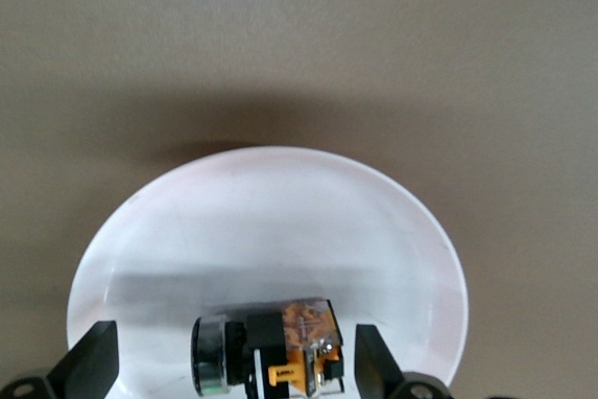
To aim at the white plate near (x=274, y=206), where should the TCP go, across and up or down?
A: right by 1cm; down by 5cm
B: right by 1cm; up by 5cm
B: right by 1cm; up by 5cm
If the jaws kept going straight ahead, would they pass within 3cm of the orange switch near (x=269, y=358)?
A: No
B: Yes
B: Yes
